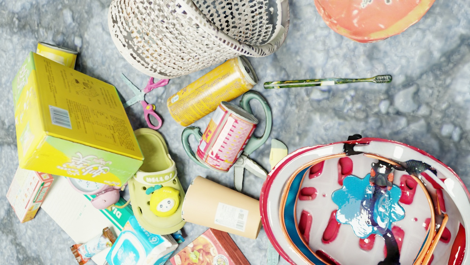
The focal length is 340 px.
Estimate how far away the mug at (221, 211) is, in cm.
54.6
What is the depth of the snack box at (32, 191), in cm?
70.3
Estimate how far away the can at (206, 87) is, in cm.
54.5
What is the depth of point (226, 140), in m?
0.485
